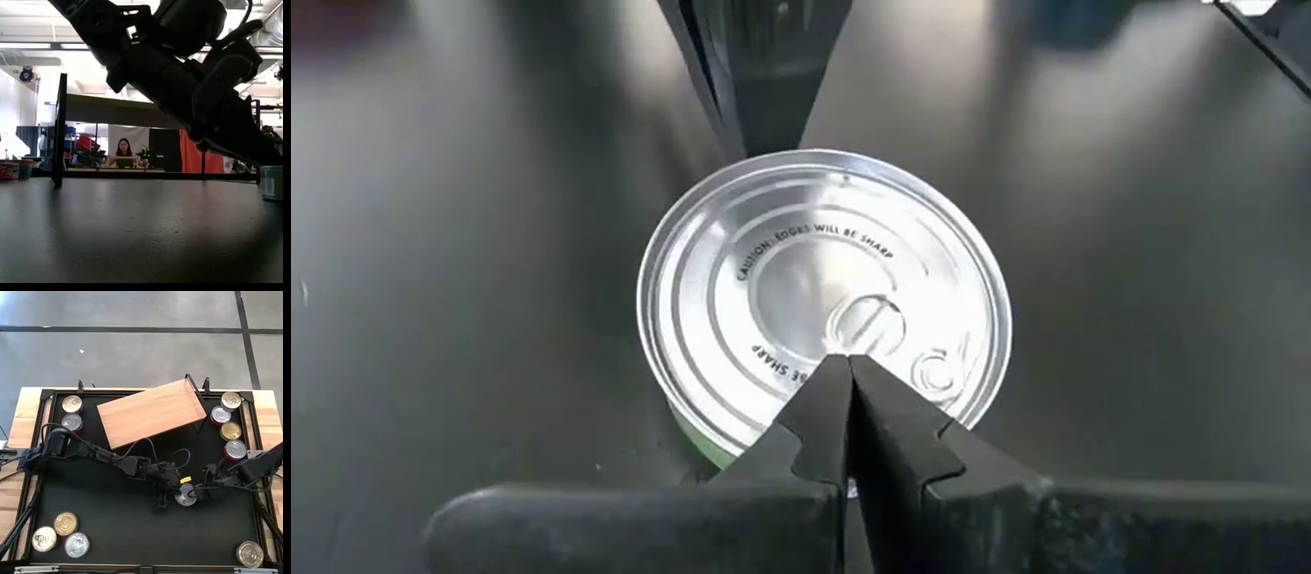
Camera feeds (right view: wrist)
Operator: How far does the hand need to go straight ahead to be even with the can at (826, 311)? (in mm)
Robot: 7
